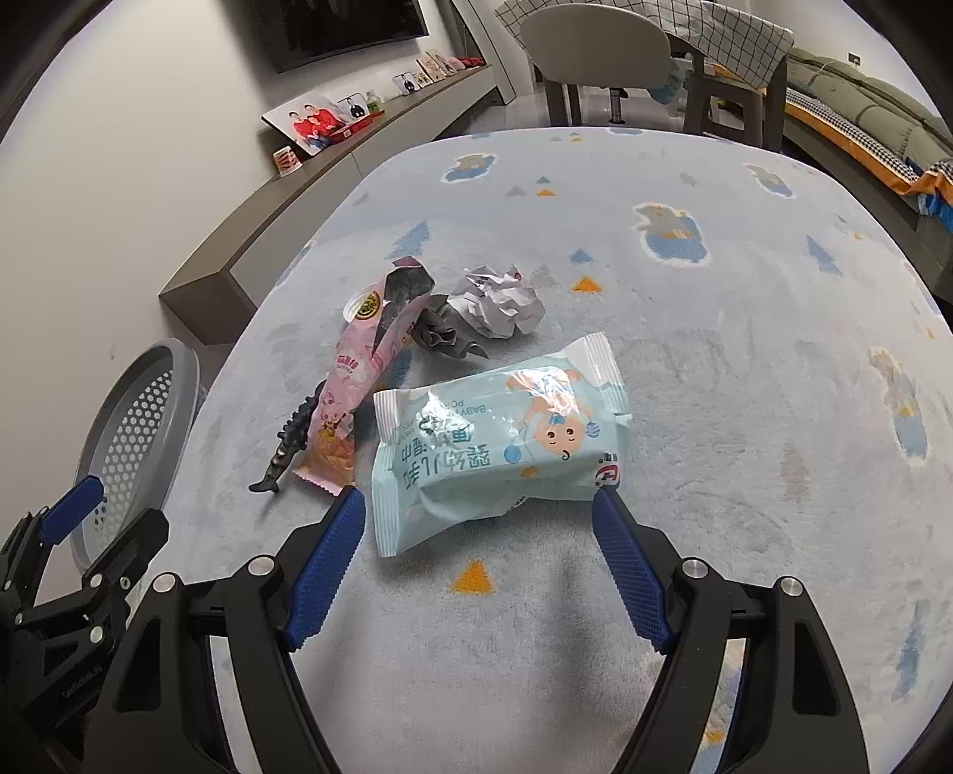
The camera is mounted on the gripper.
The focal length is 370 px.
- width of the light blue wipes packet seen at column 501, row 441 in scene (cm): 5.2
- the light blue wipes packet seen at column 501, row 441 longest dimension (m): 0.110
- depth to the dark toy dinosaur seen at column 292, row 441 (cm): 16.6
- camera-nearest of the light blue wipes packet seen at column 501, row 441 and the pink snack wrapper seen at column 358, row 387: light blue wipes packet
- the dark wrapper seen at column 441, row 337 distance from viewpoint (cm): 18.3
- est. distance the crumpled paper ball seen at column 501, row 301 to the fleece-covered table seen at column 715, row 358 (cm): 11.8
